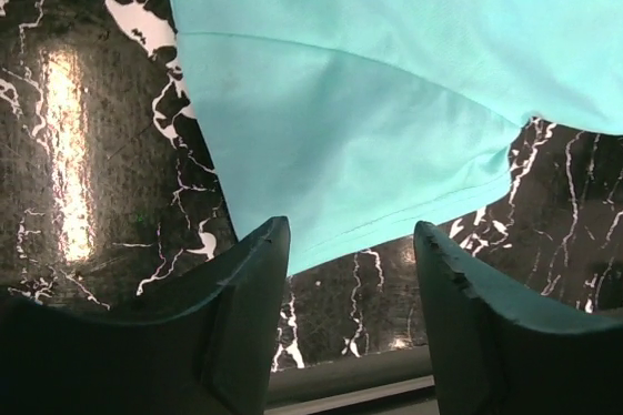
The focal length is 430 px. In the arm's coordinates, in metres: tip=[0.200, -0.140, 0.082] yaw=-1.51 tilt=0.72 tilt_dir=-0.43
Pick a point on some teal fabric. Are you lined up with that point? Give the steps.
Teal fabric: pixel (371, 51)
Spot straight below the gripper: (302, 187)
Offset right in the picture ≈ 0.035 m
Offset up in the picture ≈ 0.063 m
Picture right, in the arm's axes = (cos(yaw), sin(yaw)) = (cos(-1.51), sin(-1.51)) = (0.061, -0.998)
Picture up, in the arm's axes = (-sin(yaw), cos(yaw)) = (0.998, 0.061)
Move = offset right · picture right + offset up · picture up = 0.035 · (0.061, -0.998) + 0.063 · (0.998, 0.061) = (0.065, -0.031) m
Goal = tip + move = (0.200, -0.140) + (0.065, -0.031) = (0.265, -0.171) m
Distance to move = √(0.065² + (-0.031)²) = 0.072 m
Lined up (within 0.02 m)? 0.072 ≥ 0.02, so no
